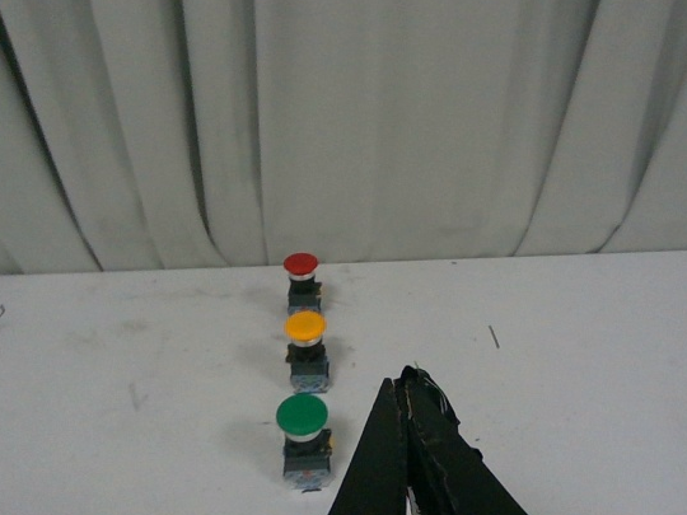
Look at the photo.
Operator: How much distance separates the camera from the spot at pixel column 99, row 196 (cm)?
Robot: 59.8 centimeters.
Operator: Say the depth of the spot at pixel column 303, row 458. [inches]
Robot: Roughly 14.6 inches.
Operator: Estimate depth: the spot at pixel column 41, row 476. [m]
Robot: I'd estimate 0.410 meters.
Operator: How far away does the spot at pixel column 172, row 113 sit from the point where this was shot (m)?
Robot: 0.535 meters, roughly.
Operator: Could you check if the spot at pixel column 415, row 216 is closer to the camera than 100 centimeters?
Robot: Yes
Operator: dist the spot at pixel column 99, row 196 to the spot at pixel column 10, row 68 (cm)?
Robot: Roughly 15.6 centimeters.
